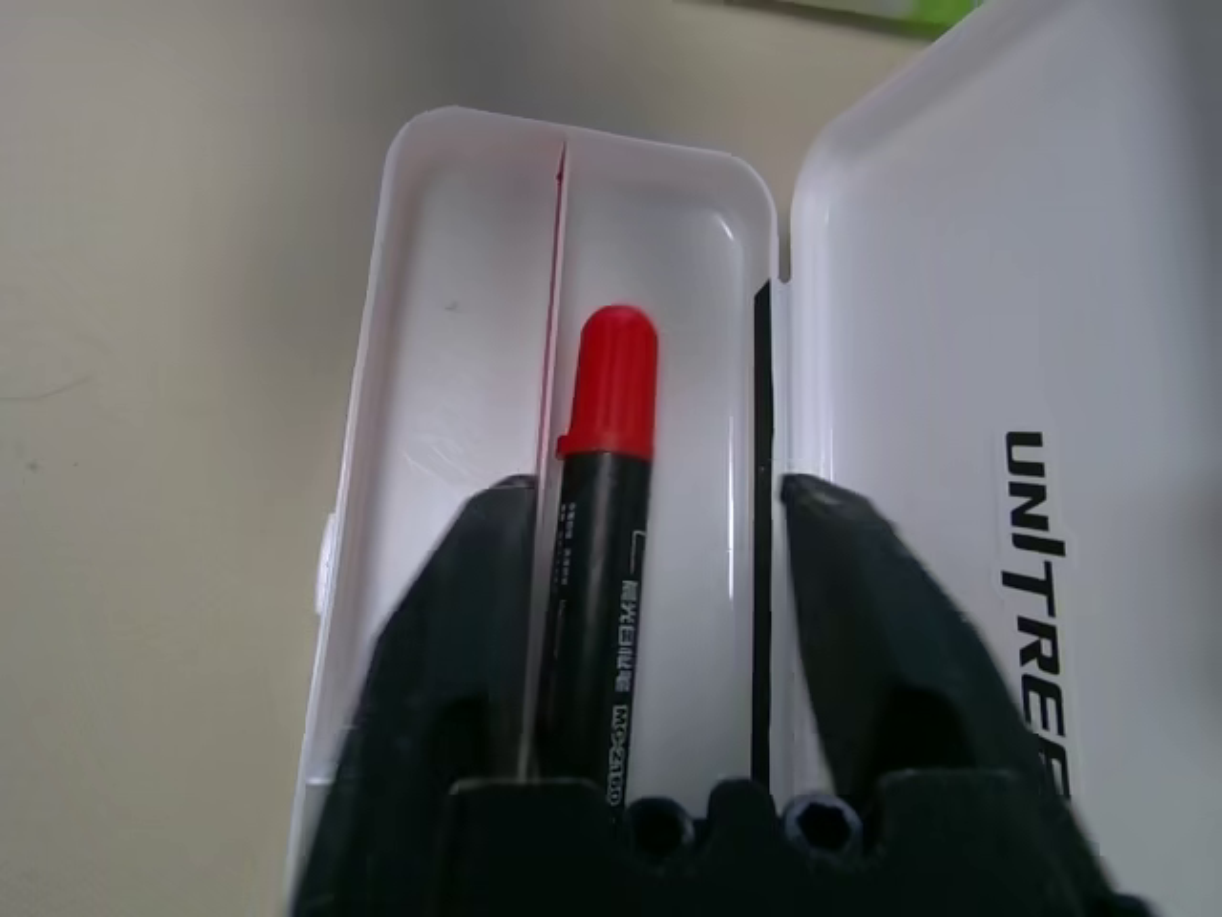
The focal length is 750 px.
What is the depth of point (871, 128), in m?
0.153
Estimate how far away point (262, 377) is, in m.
0.159
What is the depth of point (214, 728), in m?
0.142
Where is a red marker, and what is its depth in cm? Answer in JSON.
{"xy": [596, 554], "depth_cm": 13.8}
